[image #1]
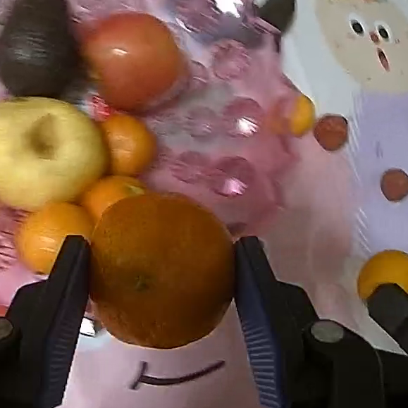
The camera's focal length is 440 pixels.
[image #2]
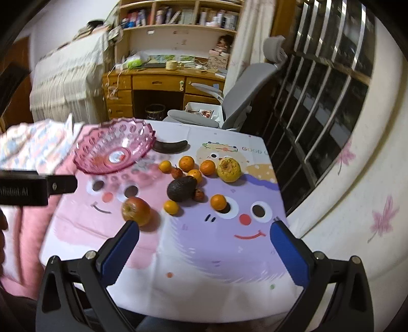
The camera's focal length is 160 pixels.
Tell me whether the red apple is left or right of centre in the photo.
Left
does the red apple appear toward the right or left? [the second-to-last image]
Left
